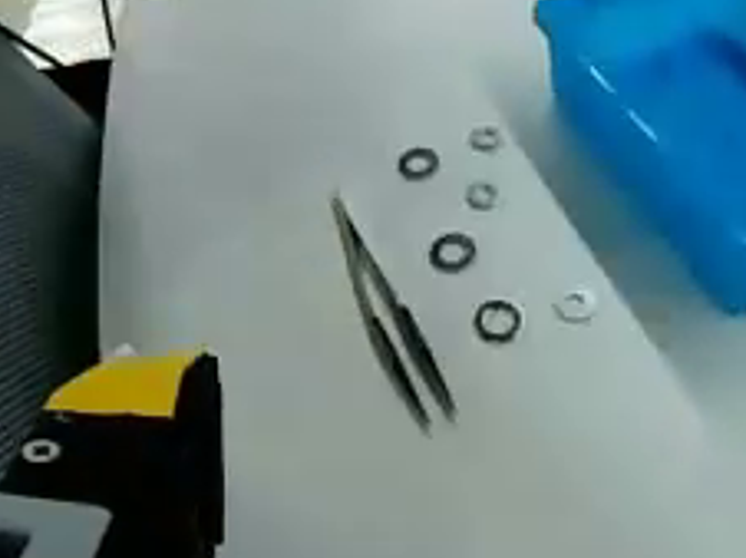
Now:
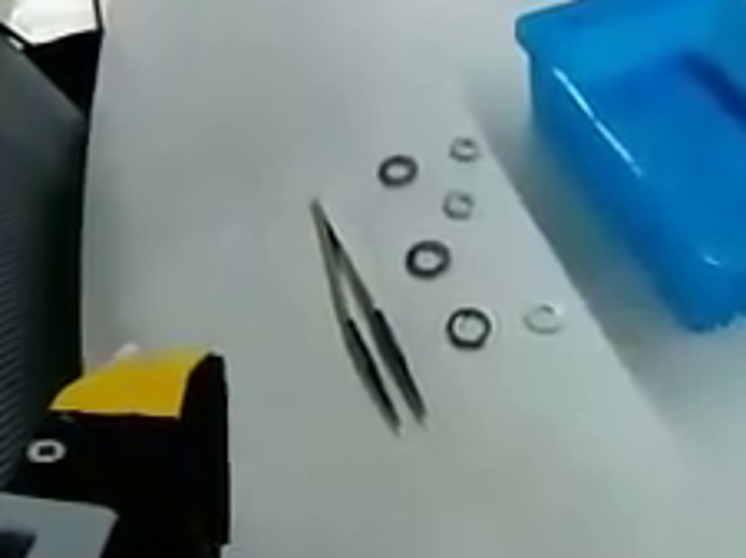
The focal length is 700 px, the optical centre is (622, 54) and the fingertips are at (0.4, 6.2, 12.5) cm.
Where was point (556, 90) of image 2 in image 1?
[577, 73]
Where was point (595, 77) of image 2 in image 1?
[617, 58]
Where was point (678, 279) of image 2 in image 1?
[710, 260]
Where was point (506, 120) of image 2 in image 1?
[527, 107]
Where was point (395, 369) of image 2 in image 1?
[422, 365]
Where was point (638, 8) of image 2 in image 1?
out of view
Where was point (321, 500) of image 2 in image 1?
[347, 498]
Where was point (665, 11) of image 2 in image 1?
out of view
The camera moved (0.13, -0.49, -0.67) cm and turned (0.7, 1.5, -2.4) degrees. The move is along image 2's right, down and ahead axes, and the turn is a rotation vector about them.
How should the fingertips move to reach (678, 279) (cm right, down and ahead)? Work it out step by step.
In image 1: (710, 260)
Lens distortion: small
With the camera's turn undone = (710, 260) rotated by (-0.7, -1.5, 2.4) degrees = (683, 272)
Parallax in y = 272 - 279 = -7 px, too small to triangulate
Estimated depth ≈ 25.0 cm
Right of the camera ≈ 2.1 cm
Down from the camera ≈ 8.3 cm
Offset = (right, down, depth) - fingertips = (2.1, 8.3, 25.0) - (0.4, 6.2, 12.5) = (1.7, 2.1, 12.5) cm
Between the fingers? no
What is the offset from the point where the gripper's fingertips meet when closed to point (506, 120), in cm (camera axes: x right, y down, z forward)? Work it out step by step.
In image 1: (527, 107)
Lens distortion: small
With the camera's turn undone = (527, 107) rotated by (-0.7, -1.5, 2.4) degrees = (506, 111)
Parallax in y = 111 - 120 = -9 px, too small to triangulate
Estimated depth ≈ 34.9 cm
Right of the camera = (x - centre x) × depth / focal length = (506 - 622) × 34.9 / 700 = -5.8 cm
Down from the camera = (y - centre y) × depth / focal length = (120 - 54) × 34.9 / 700 = 3.3 cm
Offset = (right, down, depth) - fingertips = (-5.8, 3.3, 34.9) - (0.4, 6.2, 12.5) = (-6.2, -2.9, 22.4) cm
Between the fingers? no
